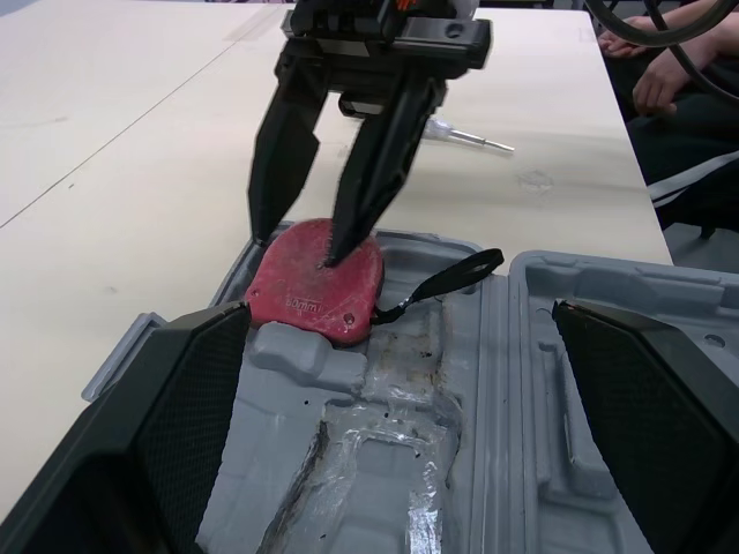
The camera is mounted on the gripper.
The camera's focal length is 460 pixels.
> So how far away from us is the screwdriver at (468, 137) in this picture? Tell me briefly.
Around 34.6 cm.
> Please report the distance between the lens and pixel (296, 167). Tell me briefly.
That's 18.9 cm.
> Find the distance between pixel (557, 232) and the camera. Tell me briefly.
Around 27.1 cm.
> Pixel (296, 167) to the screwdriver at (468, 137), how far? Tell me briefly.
approx 19.9 cm
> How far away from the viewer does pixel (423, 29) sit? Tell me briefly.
I'd say 15.0 cm.
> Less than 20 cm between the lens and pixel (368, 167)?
yes
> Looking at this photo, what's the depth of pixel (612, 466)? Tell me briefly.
That's 7.9 cm.
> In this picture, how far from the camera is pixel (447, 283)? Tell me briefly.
I'd say 20.1 cm.
